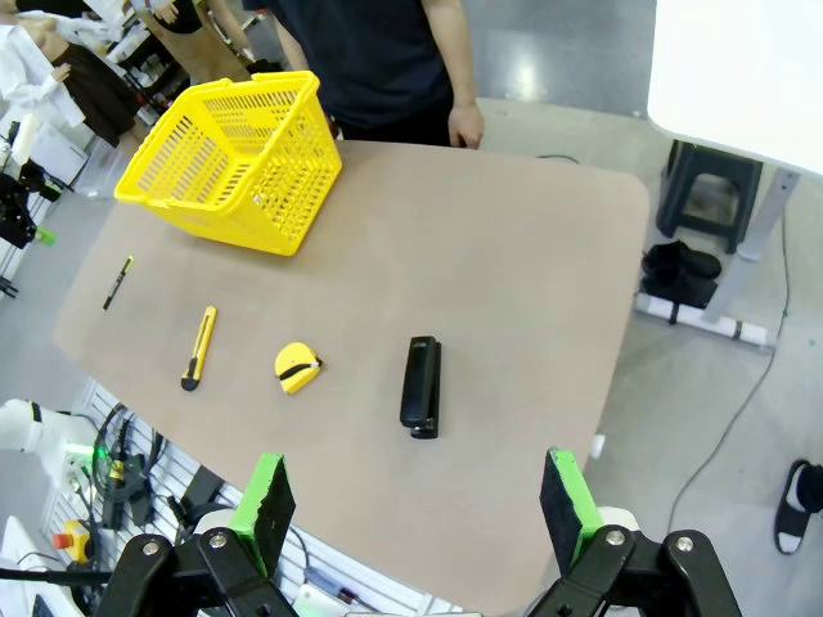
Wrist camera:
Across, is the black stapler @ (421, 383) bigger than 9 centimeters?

Nope

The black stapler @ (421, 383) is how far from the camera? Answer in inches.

20.7 inches

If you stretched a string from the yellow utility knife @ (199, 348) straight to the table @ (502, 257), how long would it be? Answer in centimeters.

48.9 centimeters

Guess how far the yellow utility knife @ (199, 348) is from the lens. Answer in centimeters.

70.2 centimeters

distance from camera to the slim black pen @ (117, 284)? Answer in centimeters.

87.8 centimeters

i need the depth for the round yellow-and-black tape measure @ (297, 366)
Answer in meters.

0.613 meters

